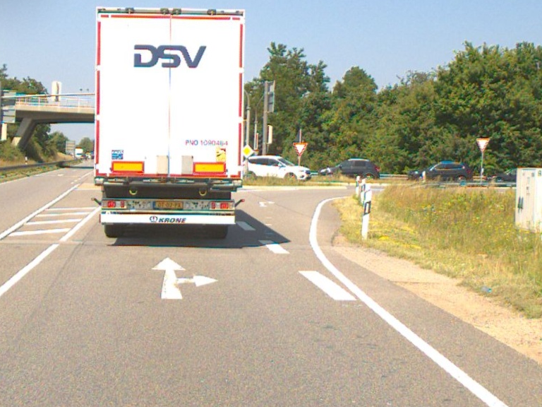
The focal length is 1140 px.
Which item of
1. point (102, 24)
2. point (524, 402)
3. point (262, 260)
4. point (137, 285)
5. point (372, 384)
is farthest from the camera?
point (102, 24)

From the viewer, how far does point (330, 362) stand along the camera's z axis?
8772 millimetres

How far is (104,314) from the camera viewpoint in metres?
11.2

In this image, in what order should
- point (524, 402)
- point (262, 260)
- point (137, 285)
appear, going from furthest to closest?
point (262, 260) → point (137, 285) → point (524, 402)

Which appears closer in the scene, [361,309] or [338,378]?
[338,378]

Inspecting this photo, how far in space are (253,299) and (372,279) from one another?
9.08 feet

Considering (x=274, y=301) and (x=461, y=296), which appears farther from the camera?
(x=461, y=296)

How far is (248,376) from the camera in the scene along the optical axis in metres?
8.12

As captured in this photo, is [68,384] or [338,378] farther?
[338,378]

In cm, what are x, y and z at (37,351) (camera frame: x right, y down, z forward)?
(-185, 112, 895)

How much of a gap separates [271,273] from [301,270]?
2.24ft

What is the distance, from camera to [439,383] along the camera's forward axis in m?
8.02

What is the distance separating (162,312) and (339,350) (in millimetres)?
2566

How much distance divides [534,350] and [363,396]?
3267 millimetres

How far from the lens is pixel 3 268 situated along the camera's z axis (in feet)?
50.9

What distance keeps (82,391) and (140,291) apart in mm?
5829

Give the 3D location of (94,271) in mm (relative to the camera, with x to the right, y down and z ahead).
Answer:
(-2399, 881, 15378)

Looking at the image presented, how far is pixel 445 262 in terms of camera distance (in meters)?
17.4

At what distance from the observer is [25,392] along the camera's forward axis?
7501 millimetres

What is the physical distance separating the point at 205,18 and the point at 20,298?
27.1ft

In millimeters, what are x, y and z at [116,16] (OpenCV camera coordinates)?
(-2620, -3014, 19117)

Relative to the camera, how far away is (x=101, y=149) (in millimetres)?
19310

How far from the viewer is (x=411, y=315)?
11401 mm
